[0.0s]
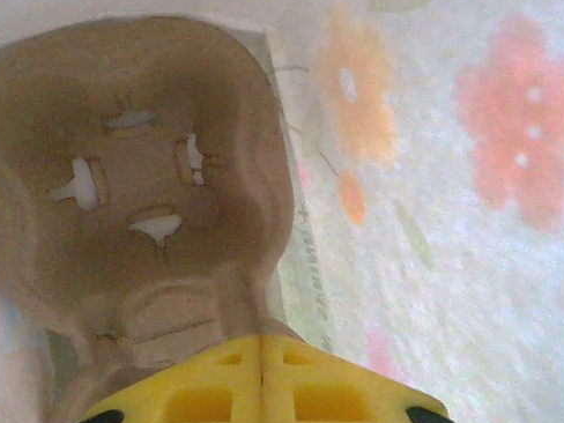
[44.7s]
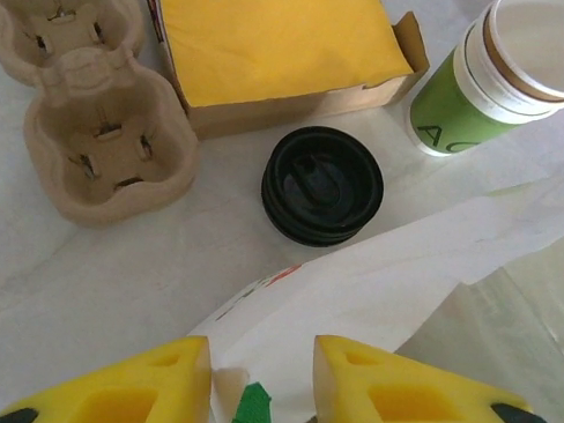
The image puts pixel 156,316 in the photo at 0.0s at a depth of 152 mm.
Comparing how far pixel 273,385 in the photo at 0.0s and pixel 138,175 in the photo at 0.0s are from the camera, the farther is pixel 138,175 in the photo at 0.0s.
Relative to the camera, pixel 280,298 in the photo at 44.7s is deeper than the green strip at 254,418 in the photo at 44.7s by 28 mm.
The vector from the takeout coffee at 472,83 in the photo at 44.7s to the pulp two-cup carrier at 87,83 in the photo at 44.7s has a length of 269 mm.
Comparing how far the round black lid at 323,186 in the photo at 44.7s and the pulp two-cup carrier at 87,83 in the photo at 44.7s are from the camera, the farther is the round black lid.
